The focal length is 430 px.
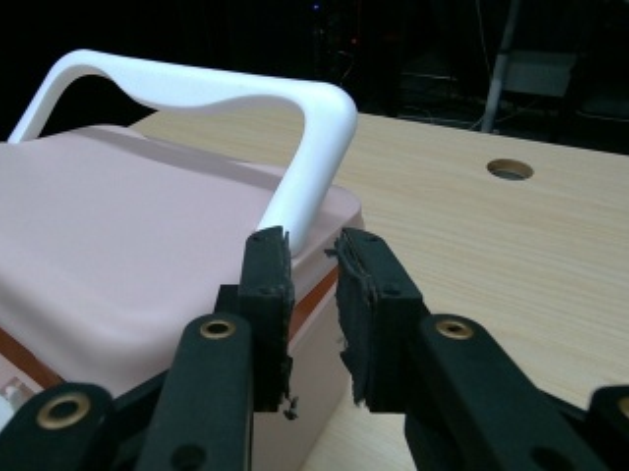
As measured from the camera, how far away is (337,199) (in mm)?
211

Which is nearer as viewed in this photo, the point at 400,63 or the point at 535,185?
the point at 535,185

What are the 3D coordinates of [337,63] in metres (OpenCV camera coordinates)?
(0.103, -0.817, 2.042)

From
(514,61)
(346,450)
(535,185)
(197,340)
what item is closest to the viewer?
(197,340)

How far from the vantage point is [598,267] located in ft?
1.275

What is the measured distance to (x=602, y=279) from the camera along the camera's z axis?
1.238 feet

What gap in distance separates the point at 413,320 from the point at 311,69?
1879 millimetres

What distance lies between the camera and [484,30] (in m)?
1.838

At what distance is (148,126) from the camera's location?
0.660 metres

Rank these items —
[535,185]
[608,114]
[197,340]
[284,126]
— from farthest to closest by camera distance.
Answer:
1. [608,114]
2. [284,126]
3. [535,185]
4. [197,340]

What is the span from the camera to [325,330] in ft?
0.677

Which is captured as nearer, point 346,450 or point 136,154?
point 136,154

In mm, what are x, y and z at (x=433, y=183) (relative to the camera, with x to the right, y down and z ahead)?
(134, -59, 502)

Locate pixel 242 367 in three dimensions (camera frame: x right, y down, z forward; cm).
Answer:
(-1.0, 1.9, 5.9)

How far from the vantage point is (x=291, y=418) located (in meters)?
0.206

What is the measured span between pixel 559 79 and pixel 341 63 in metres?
0.926

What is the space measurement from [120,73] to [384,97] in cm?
204.7

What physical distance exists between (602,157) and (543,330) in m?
0.302

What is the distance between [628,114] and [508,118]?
2.703ft

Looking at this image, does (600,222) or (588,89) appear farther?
(588,89)

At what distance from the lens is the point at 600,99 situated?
1168mm

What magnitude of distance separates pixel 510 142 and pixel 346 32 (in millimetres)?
1685

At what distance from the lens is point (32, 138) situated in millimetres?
246
